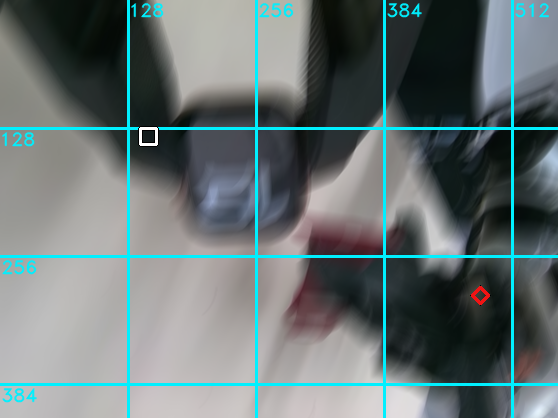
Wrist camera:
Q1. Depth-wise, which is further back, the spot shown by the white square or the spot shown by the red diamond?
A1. the spot shown by the red diamond

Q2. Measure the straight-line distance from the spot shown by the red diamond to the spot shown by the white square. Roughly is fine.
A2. 5 in

